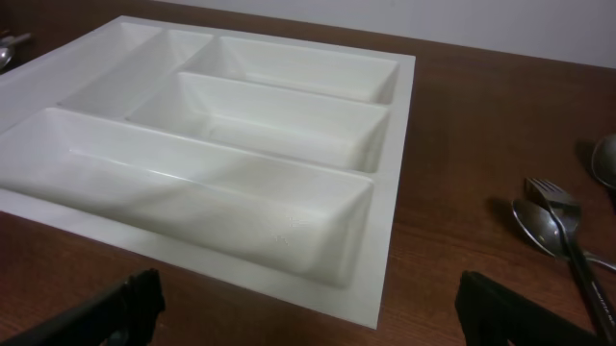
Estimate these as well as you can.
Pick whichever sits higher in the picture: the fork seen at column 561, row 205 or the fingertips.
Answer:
the fork seen at column 561, row 205
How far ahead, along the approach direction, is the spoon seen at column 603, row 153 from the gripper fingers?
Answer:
21.6cm
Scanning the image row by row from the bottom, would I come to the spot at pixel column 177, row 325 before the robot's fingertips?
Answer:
yes
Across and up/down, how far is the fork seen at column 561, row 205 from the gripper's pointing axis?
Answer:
right: 20.7cm, then down: 5.8cm
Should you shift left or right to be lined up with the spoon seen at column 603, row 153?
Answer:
right
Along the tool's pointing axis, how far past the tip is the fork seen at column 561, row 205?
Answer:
14.6cm
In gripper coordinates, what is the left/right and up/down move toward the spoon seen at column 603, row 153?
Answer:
right: 29.3cm, then down: 3.9cm
